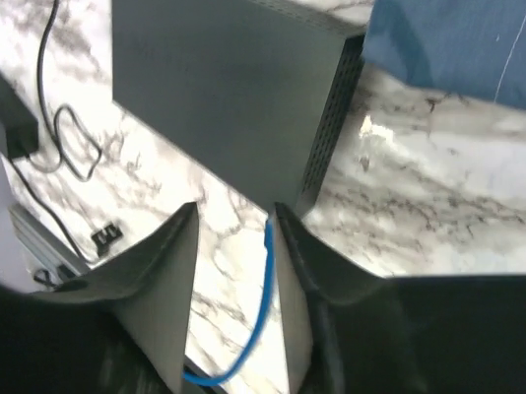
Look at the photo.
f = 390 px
Query: How much farther forward along the tool axis is the power brick at pixel 2,113 than the fingertips (millimetres)? A rough figure will do. Use a full sentence.
Result: Only counting the approach direction, the power brick at pixel 2,113 is forward of the fingertip plane by 247 millimetres.
Query: Operator check: the power brick at pixel 2,113 left or right of TCP? Use a full sentence.
Result: Relative to the gripper, the power brick at pixel 2,113 is on the left.
